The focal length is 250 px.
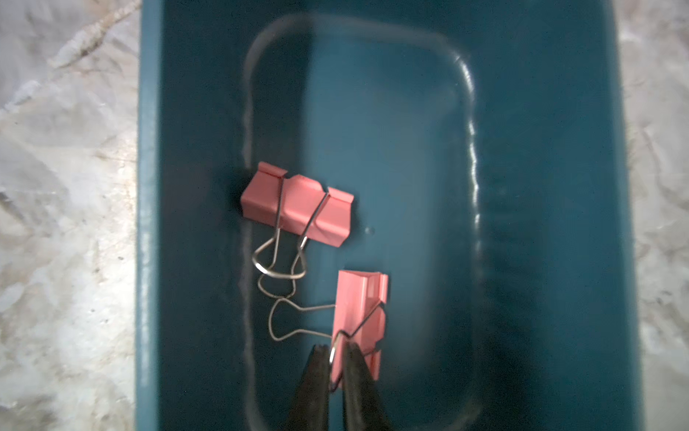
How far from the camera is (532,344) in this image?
12.8 cm

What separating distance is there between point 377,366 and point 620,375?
0.097 metres

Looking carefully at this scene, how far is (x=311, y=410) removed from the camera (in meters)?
0.064

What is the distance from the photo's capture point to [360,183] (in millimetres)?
140

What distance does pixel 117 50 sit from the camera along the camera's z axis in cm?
12.0

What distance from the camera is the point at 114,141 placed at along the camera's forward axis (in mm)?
117

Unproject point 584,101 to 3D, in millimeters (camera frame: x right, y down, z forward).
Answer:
(99, -44, 105)

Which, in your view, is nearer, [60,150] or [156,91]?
[156,91]

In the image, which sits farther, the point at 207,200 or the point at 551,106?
the point at 551,106

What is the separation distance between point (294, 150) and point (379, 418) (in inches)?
4.40

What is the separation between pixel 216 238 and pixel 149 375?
0.047 meters

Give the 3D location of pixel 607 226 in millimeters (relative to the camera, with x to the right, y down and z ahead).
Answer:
(103, 4, 100)

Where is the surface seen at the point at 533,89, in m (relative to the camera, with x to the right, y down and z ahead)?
(0.092, -0.057, 0.123)

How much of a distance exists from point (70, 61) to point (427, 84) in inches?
7.30

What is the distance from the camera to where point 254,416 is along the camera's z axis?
12.1cm

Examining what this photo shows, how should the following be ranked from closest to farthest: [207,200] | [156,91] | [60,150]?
[156,91] → [207,200] → [60,150]

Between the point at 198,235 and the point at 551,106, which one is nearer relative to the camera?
the point at 198,235

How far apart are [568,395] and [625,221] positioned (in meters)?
0.074

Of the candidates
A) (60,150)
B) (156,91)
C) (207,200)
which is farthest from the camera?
(60,150)

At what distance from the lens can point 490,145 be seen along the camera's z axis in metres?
0.147

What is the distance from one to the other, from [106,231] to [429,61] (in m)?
0.193

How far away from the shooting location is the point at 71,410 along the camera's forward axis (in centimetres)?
10.9

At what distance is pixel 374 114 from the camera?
14.3 centimetres
